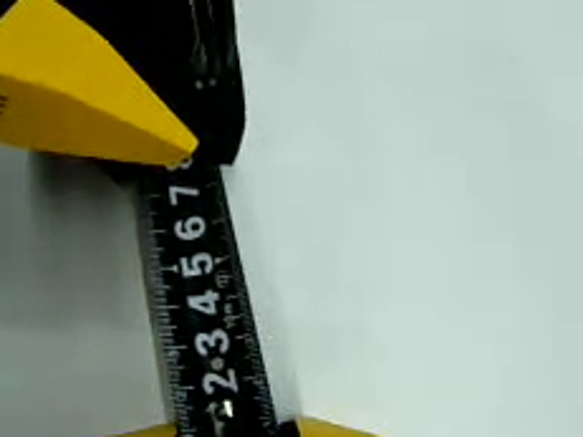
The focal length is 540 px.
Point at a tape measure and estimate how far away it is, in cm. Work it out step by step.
Position in the image: (205, 324)
Endpoints: (158, 328), (250, 313)
Size in the image = sqrt((250 - 158)^2 + (328 - 313)^2) = 93 px
Actual size: about 2.1 cm
Depth = focal length * actual size / size in the image = 540 * 2.1 / 93 = 12.2 cm
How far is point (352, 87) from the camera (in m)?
0.16
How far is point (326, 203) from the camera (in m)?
0.15
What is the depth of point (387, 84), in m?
0.16
